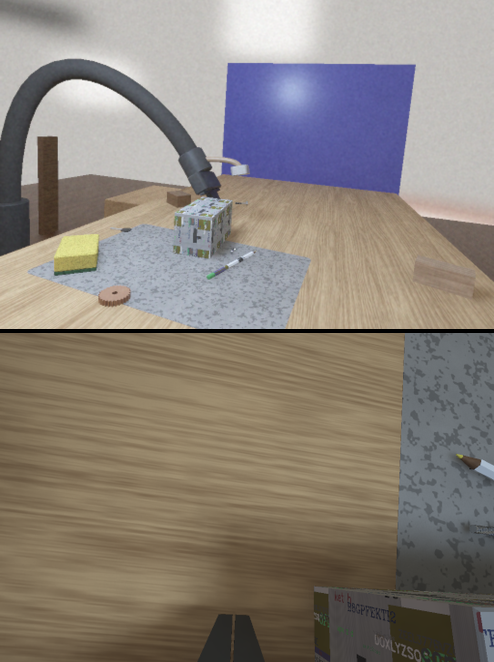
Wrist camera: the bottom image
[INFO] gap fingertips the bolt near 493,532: 15.0 cm
